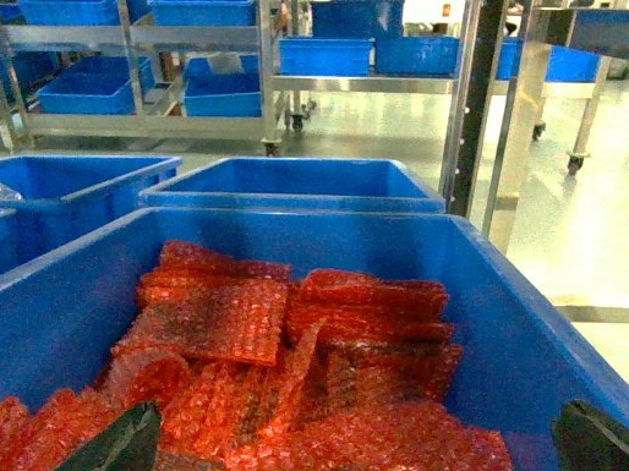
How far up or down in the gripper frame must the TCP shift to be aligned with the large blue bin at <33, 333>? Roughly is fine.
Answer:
114 mm down
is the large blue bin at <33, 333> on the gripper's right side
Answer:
No
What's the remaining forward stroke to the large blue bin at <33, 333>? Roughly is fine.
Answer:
About 200 mm
